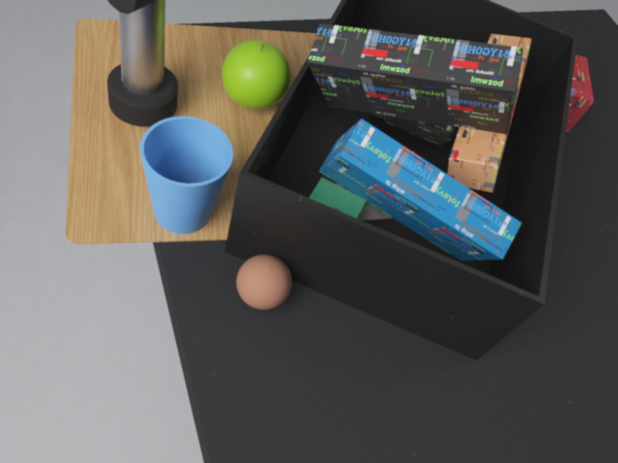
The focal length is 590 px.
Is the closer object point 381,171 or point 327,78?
point 381,171

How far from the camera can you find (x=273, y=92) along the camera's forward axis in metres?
0.635

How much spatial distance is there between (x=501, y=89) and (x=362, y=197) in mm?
161

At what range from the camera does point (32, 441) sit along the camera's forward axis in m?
1.032

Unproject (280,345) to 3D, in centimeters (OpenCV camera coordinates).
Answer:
(-2.6, 10.1, 52.6)

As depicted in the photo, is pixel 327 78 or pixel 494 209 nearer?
pixel 494 209

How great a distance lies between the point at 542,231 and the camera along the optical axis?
1.703 feet

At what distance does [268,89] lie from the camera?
2.065 feet

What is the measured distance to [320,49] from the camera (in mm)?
535

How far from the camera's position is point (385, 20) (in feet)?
2.449

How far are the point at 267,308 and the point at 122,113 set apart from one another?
0.855 feet

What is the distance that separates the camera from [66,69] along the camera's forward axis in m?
1.516

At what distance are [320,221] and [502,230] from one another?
161 millimetres

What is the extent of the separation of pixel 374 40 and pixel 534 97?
314 millimetres

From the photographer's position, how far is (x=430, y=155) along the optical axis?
0.694m

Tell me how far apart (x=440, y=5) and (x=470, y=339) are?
405mm

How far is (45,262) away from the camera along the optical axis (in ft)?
3.993

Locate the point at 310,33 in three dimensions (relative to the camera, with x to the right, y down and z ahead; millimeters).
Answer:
(2, -257, 772)

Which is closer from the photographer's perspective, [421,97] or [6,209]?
[421,97]

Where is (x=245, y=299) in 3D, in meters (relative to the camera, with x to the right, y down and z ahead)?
(-0.056, 0.060, 0.518)

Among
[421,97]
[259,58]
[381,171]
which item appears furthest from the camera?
[259,58]

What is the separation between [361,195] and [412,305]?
0.115m

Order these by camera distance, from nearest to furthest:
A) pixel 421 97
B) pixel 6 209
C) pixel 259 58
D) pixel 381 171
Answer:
pixel 381 171 → pixel 421 97 → pixel 259 58 → pixel 6 209
